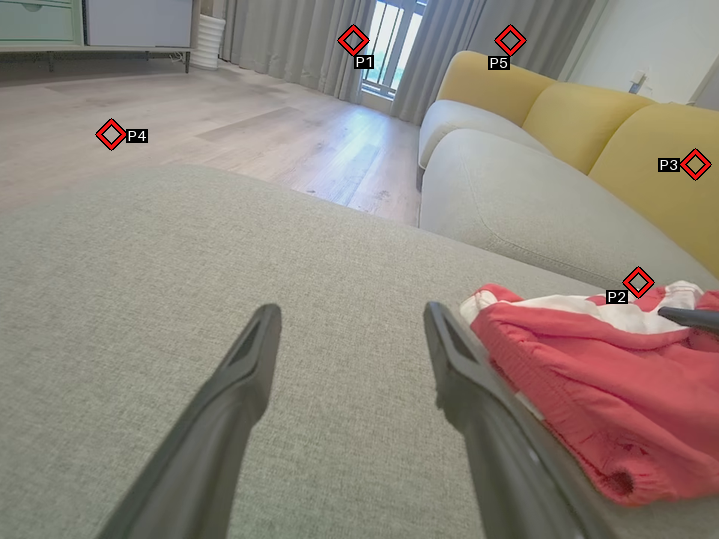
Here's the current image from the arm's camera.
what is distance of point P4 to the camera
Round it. Around 4 ft.
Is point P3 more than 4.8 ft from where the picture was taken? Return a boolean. False
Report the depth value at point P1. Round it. Around 11 ft.
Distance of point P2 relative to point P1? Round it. Around 11 ft.
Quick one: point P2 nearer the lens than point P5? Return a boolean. True
